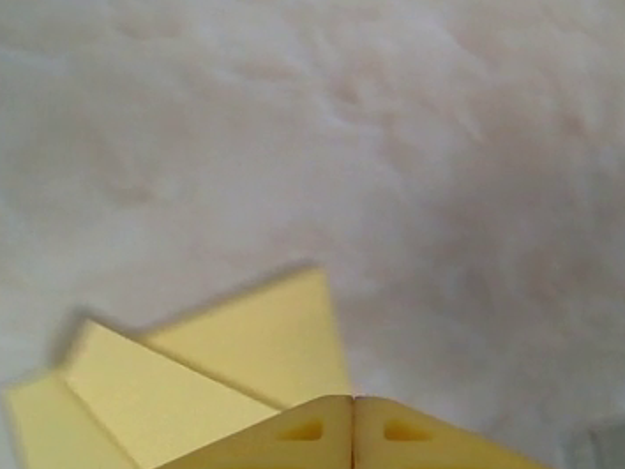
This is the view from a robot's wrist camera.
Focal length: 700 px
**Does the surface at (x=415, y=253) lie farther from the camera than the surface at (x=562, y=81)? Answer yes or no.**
no

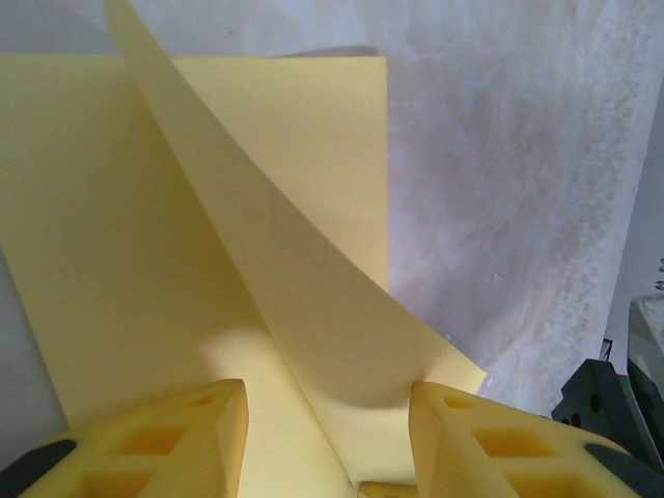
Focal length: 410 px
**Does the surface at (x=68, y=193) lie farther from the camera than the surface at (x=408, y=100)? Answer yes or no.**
no

